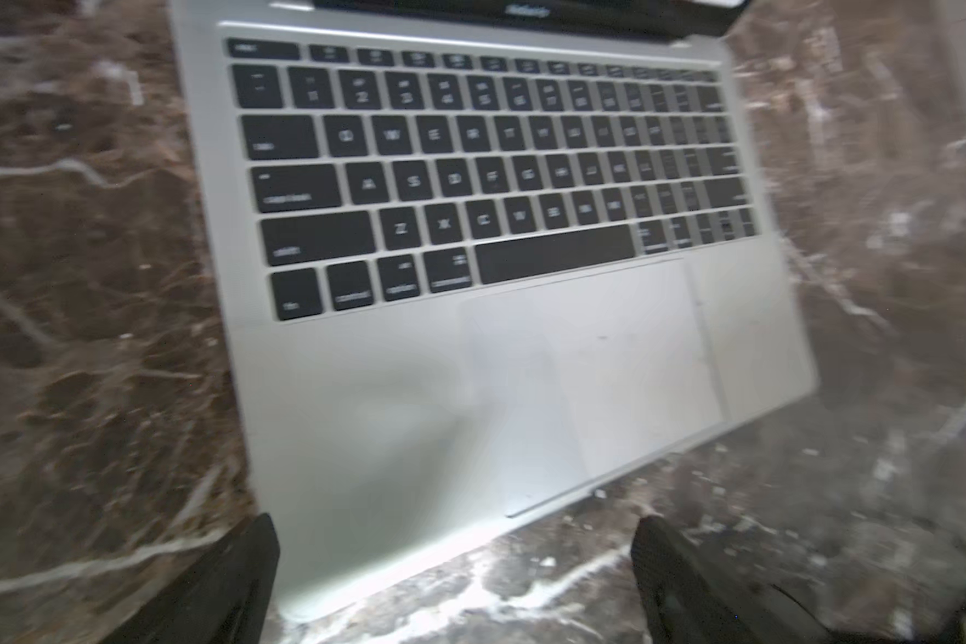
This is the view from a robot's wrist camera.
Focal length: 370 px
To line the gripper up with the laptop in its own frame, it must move 2.6 cm up.
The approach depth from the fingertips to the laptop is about 8.6 cm.
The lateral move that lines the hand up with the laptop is 2.5 cm to the right.
